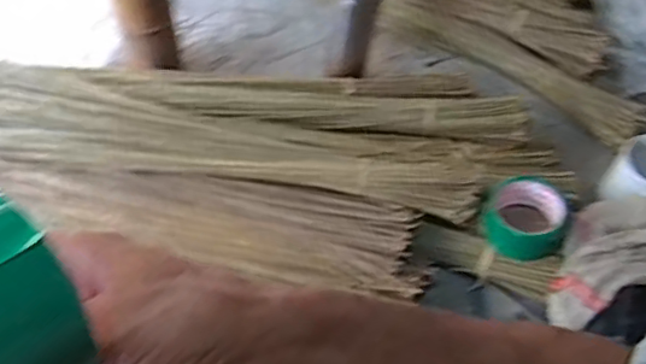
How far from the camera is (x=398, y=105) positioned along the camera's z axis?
0.895 m

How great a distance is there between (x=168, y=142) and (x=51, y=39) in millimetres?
765

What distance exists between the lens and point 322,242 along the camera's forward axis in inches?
30.92

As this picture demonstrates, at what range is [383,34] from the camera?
3.549 ft

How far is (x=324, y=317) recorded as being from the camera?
317 millimetres

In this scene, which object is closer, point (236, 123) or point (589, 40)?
point (236, 123)

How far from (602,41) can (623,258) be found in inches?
14.43

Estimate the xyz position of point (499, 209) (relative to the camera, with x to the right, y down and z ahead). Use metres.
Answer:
(0.225, 0.035, 0.856)

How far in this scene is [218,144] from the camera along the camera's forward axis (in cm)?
84.0

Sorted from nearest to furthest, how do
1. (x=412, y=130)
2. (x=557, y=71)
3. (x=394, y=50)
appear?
(x=412, y=130), (x=557, y=71), (x=394, y=50)

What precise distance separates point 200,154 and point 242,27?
0.338 m

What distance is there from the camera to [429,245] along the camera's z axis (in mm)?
827

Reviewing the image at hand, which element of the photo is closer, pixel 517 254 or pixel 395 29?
pixel 517 254

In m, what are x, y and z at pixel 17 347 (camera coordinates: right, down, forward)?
(-0.108, 0.059, 0.238)

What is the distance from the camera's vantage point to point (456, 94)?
37.06 inches

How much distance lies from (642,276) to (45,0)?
1.337 meters

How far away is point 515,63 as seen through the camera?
1.011m

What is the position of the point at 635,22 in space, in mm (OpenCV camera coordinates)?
(445, -227, 956)

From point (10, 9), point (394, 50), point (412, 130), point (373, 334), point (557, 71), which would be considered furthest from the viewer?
point (10, 9)

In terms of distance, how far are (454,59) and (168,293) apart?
849 millimetres

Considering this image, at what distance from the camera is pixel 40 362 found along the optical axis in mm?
244

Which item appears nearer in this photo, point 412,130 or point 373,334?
point 373,334

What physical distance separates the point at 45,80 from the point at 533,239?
2.138ft
